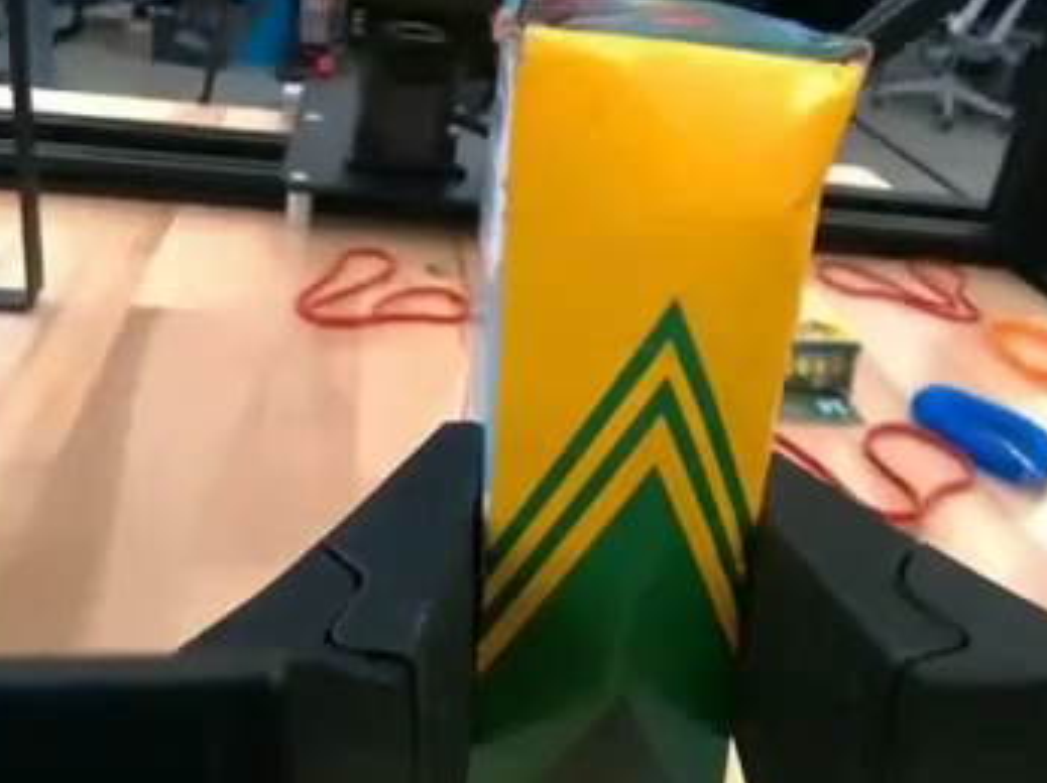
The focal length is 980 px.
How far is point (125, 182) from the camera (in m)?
0.496
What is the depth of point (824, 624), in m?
0.069
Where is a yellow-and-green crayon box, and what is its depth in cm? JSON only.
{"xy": [679, 98], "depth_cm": 7.1}
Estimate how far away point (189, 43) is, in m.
1.690
